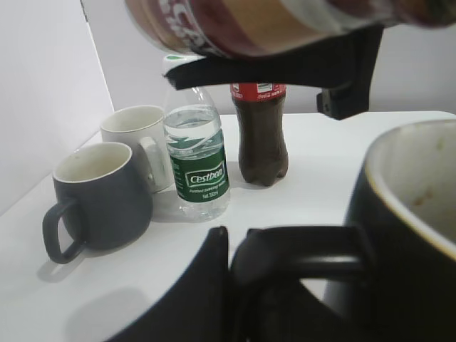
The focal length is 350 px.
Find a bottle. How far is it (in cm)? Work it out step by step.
Location: (192, 124)
Edge pixels: (170, 157), (223, 148)
Span in the image = √((223 − 170)² + (157 − 148)²) = 54 px
True span ≈ 5.5 cm
Distance from the camera = focal length × true span / span in the image = 350 × 5.5 / 54 = 35.6 cm
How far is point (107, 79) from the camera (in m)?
0.673
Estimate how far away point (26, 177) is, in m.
0.484
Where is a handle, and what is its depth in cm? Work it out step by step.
Location: (155, 176)
Edge pixels: (147, 164), (164, 160)
Span in the image = √((164 − 147)² + (164 − 160)²) = 17 px
True span ≈ 2.1 cm
Distance from the camera = focal length × true span / span in the image = 350 × 2.1 / 17 = 43.2 cm
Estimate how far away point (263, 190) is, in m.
0.424
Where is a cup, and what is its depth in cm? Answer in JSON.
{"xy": [103, 206], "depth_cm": 33.4}
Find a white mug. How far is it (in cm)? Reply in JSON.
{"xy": [138, 131], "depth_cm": 40.8}
